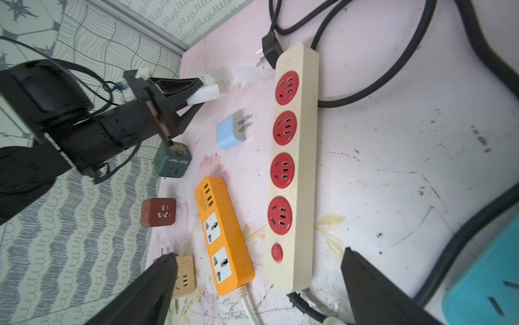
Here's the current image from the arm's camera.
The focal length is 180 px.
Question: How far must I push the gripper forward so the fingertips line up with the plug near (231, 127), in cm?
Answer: Something like 21.8 centimetres.

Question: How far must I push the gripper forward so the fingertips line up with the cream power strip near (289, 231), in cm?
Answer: Something like 7.2 centimetres.

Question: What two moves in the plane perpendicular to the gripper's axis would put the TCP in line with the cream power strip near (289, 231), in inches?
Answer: Move 1.3 inches to the right and 2.2 inches down.

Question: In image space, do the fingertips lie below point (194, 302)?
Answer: No.

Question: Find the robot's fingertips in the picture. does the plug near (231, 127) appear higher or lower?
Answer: In the picture, the plug near (231, 127) appears higher than the robot's fingertips.

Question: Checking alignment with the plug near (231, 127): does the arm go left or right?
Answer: Going by the photo, left.

